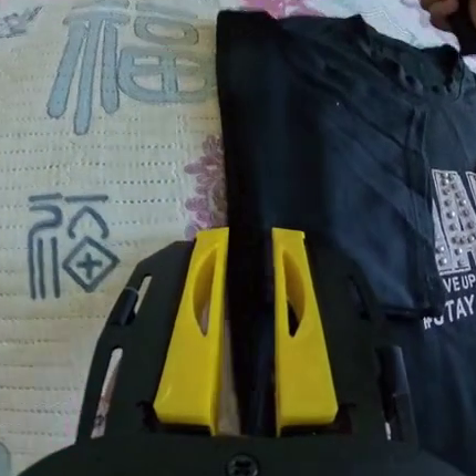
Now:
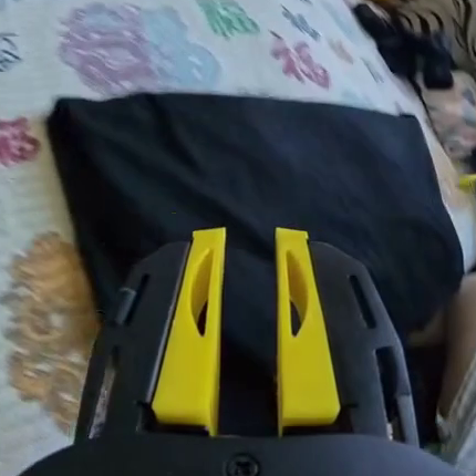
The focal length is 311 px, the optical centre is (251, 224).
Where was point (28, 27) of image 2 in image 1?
[129, 179]
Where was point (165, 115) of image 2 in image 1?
hidden
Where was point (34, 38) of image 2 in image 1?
[142, 209]
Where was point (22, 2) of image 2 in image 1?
[120, 116]
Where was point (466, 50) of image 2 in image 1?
out of view
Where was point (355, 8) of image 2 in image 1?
out of view
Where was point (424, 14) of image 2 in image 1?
out of view
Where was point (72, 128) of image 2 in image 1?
hidden
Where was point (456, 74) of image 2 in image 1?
out of view
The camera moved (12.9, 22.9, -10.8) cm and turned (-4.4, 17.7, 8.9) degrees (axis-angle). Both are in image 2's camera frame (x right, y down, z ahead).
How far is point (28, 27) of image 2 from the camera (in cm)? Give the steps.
Match in image 1: (129, 179)
Lens distortion: too large to triangulate
Depth by eye ≈ 29.6 cm
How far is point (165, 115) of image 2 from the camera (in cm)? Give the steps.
Match in image 1: hidden, so can't triangulate
Depth by eye ≈ 32.5 cm
